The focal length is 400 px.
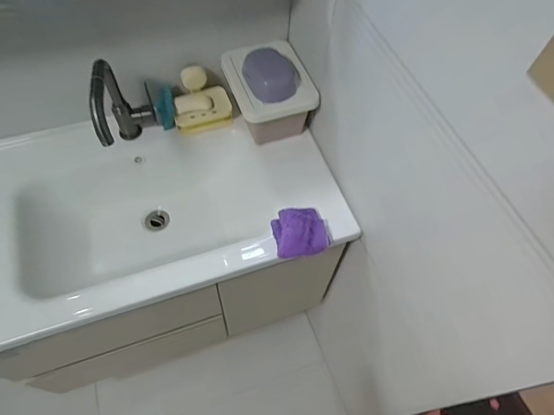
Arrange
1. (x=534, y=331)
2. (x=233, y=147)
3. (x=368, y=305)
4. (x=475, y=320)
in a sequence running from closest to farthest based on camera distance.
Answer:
(x=534, y=331) < (x=475, y=320) < (x=368, y=305) < (x=233, y=147)

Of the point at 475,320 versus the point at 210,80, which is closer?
the point at 475,320

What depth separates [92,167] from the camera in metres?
0.87

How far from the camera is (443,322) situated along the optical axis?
0.73 meters

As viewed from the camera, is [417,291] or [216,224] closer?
[417,291]

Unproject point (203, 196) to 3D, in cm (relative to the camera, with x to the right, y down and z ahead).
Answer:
(-18.3, -2.7, 99.1)

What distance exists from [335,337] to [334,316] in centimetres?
7.0

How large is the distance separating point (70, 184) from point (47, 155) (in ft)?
0.24

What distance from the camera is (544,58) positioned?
1.153ft

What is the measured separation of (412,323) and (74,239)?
715 mm

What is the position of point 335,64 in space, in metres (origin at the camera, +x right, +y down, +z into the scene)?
(0.109, -0.267, 0.748)

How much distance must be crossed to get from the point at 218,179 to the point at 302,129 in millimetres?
238

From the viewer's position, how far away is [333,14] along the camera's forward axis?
2.283 feet

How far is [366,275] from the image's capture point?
0.84 meters

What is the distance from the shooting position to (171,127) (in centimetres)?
93.2

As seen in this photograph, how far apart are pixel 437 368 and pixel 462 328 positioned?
0.09 meters

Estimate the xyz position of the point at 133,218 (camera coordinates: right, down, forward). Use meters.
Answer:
(-0.333, 0.027, 0.927)

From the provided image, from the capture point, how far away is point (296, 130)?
3.049ft

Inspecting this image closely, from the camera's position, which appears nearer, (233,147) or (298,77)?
(298,77)

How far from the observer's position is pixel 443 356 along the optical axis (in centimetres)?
73.1

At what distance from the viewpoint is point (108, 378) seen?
4.414 feet

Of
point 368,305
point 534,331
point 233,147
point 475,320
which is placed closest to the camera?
point 534,331

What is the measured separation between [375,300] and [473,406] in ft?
2.73
